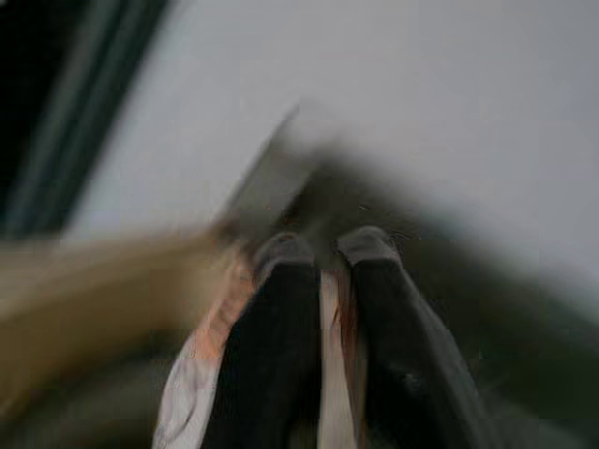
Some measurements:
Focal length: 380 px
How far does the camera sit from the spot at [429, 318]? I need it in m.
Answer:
approx. 0.066 meters
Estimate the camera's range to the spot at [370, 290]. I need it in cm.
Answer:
approx. 7.0 centimeters
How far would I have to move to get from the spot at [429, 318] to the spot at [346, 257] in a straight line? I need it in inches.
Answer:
approx. 0.8 inches
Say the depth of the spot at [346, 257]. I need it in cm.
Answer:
approx. 8.1 centimeters
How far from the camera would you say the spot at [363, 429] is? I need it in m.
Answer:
approx. 0.068 meters
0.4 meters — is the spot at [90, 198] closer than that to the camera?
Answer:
no
